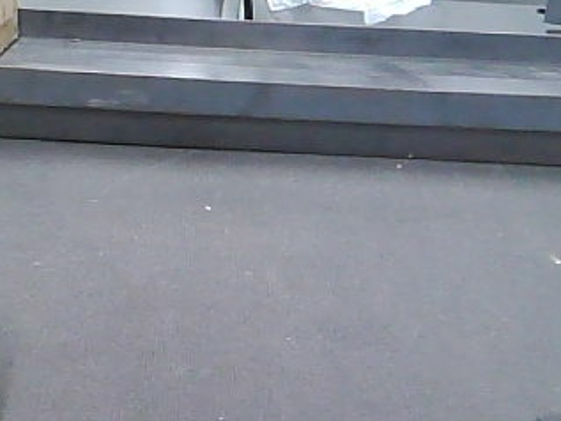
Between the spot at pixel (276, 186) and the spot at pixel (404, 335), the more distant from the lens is the spot at pixel (276, 186).
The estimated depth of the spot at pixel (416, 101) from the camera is 95.3 cm.
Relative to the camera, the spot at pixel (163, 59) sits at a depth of 97.5 cm.
